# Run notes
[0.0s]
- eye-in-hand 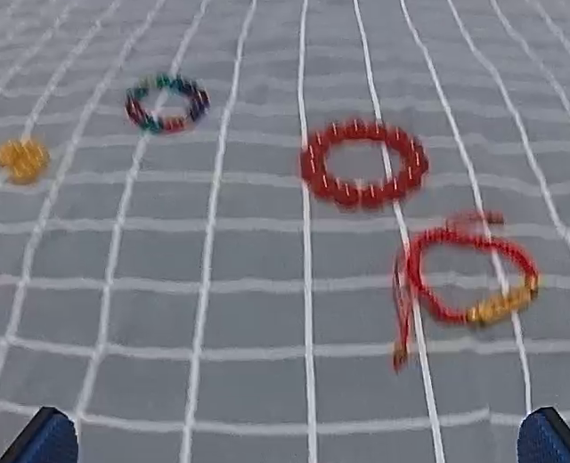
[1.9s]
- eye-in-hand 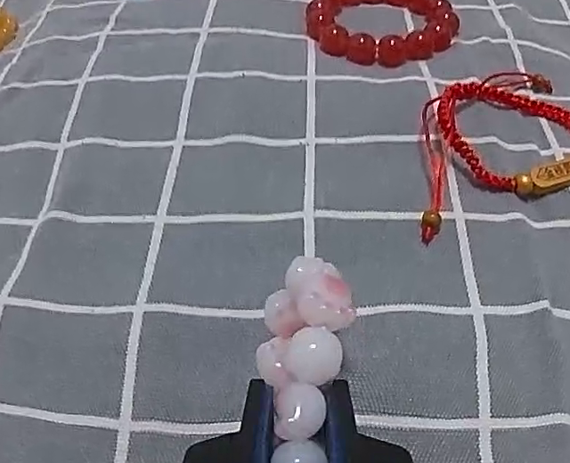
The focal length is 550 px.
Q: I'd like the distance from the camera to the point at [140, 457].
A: In camera coordinates, the point at [140, 457] has a depth of 5.0 inches.
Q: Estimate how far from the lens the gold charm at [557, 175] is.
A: The distance between the lens and the gold charm at [557, 175] is 7.1 inches.
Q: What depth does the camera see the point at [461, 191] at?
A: From where the picture was taken, the point at [461, 191] is about 7.2 inches away.
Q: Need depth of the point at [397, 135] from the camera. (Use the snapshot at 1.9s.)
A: The distance between the lens and the point at [397, 135] is 7.9 inches.
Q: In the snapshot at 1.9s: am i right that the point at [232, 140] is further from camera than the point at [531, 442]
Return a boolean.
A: true
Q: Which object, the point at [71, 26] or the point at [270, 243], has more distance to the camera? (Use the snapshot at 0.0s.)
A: Between the point at [71, 26] and the point at [270, 243], the greater distance from the camera belongs to the point at [71, 26].
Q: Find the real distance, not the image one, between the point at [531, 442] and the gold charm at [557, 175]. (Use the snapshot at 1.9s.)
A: The direct distance between the point at [531, 442] and the gold charm at [557, 175] works out to 4.0 inches.
